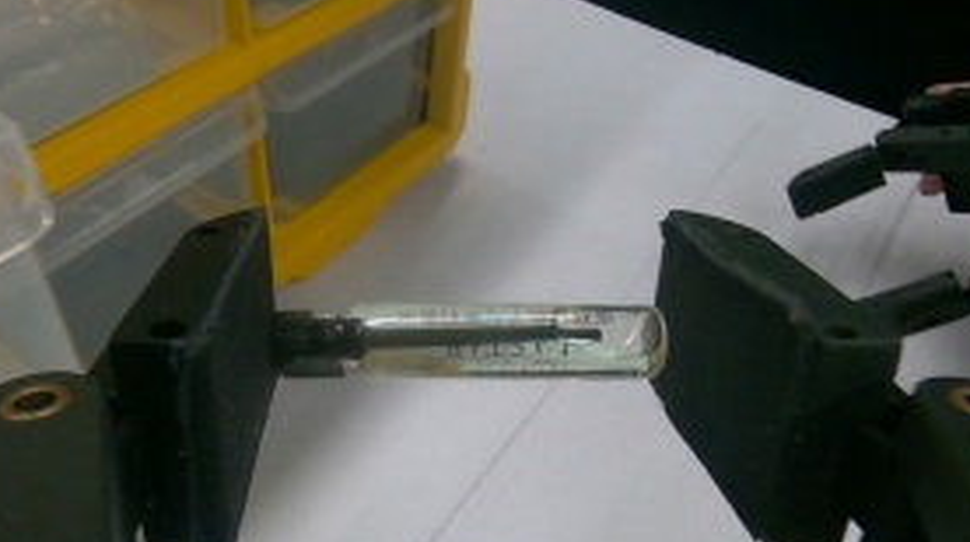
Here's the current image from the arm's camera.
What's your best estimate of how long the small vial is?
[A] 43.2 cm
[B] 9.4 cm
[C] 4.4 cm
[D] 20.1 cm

C

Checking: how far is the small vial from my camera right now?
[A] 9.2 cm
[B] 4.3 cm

A

